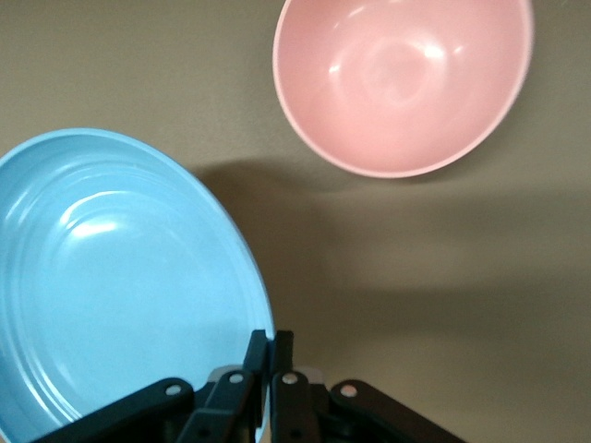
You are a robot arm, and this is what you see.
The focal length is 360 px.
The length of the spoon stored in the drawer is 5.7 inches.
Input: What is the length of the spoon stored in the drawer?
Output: 5.7 inches.
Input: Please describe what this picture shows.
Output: A black gripper is positioned at the rim of a shallow blue dish, with a pink bowl nearby on a plain greyish-beige surface.
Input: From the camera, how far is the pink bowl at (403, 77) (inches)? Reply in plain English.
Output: From the viewpoint of this photo, the pink bowl at (403, 77) is 9.1 inches away.
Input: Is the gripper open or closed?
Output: Closed, or very nearly so.
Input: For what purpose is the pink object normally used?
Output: It is normally used for holding or serving food.
